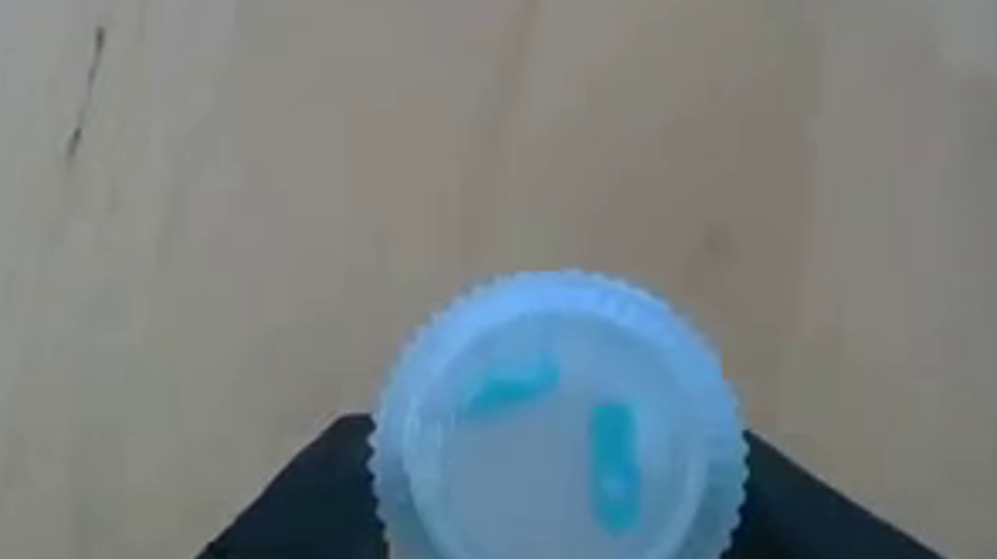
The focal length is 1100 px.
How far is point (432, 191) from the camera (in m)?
0.173
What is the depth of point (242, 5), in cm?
17.7
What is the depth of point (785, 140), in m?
0.178
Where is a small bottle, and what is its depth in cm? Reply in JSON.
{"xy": [561, 455], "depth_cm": 9.4}
